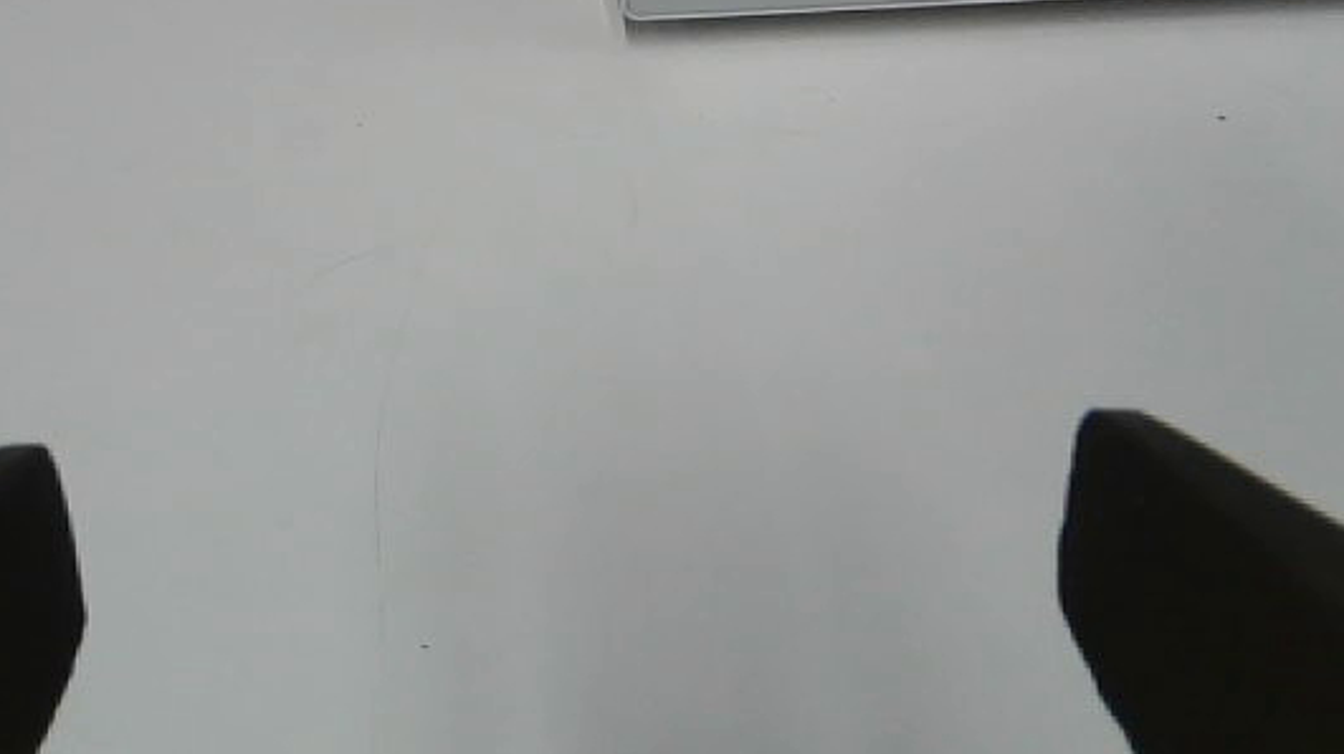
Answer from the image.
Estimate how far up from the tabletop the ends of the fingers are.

0.243 m

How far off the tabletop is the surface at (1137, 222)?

0.000 m

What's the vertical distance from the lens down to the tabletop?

0.356 m

